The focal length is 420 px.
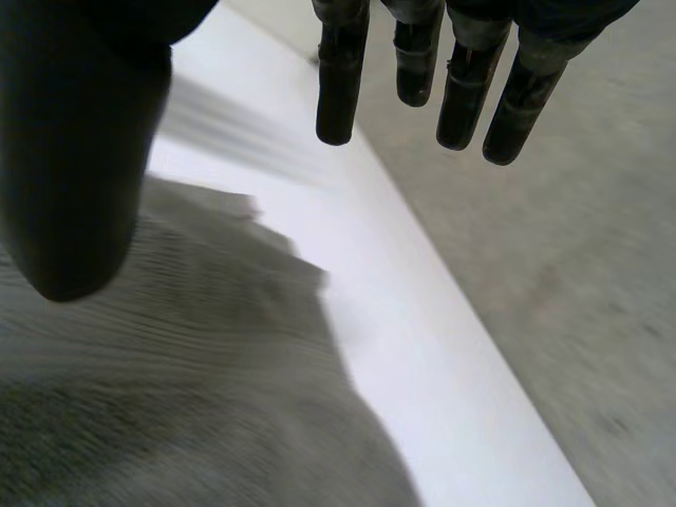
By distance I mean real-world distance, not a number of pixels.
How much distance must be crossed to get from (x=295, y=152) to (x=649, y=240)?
439mm

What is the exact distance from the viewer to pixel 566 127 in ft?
1.82

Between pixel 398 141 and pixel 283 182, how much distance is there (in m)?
0.33

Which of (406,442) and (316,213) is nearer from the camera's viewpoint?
(406,442)

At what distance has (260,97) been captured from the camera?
1.807 ft

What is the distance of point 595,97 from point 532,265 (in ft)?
0.76

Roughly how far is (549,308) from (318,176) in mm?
351

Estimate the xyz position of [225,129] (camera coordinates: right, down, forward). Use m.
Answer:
(-0.115, -0.127, 0.438)

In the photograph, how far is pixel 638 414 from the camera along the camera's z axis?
1.583ft

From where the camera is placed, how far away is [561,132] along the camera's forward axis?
22.06 inches

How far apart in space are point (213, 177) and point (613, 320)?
0.49 meters

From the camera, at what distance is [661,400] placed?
0.47 m

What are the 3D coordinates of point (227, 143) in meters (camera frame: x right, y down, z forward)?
(-0.108, -0.109, 0.422)

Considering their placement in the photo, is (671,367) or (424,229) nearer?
(671,367)

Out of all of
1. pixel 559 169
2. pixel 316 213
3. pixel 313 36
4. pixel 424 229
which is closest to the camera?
pixel 316 213

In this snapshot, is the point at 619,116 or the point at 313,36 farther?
the point at 313,36

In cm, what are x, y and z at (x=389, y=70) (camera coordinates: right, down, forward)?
(9.8, -32.1, 74.0)

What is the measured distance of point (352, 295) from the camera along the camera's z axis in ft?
1.33

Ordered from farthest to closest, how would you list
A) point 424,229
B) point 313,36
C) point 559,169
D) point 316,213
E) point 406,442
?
point 313,36 > point 424,229 > point 559,169 > point 316,213 > point 406,442

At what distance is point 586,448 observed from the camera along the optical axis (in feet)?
1.67

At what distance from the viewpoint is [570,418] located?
20.58 inches

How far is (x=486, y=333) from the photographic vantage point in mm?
588

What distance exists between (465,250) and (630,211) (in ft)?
0.69
